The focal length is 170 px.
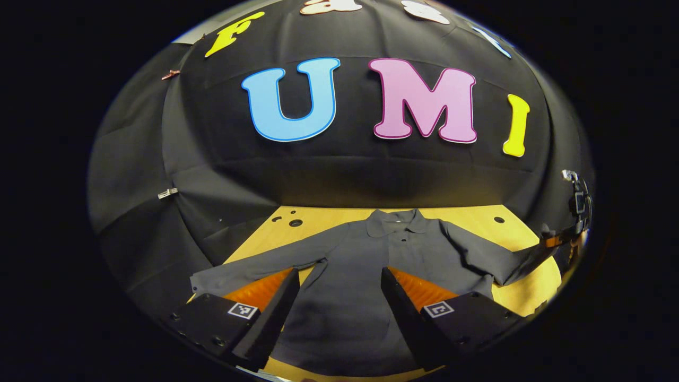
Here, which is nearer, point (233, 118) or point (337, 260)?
point (337, 260)

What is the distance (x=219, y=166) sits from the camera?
612mm

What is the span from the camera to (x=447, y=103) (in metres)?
0.369

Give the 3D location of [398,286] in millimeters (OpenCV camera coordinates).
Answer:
(48, 85, 114)

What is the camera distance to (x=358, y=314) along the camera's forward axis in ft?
0.849

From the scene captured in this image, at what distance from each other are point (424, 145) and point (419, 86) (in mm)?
216

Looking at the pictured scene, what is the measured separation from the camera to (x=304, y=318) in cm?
25.8

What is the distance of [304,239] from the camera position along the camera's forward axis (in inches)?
21.15

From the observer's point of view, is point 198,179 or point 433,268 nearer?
point 433,268

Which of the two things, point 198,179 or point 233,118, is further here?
point 198,179

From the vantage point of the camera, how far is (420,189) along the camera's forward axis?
57.2 centimetres

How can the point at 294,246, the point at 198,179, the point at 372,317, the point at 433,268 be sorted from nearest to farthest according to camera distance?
the point at 372,317 → the point at 433,268 → the point at 294,246 → the point at 198,179

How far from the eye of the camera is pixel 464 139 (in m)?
0.419

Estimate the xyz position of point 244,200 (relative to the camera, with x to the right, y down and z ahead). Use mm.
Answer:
(-440, 32, 706)

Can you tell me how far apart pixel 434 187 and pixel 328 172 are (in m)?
0.393

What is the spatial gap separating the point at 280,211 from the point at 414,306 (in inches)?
30.38

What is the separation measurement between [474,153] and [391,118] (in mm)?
333

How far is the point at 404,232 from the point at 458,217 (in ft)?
0.831

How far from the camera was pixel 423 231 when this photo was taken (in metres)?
0.513

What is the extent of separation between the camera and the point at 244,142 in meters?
0.546

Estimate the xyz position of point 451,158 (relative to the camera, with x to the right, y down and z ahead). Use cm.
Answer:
(37.9, -14.0, 47.3)

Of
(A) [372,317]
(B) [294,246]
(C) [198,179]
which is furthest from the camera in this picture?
(C) [198,179]

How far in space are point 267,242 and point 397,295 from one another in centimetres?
55.7
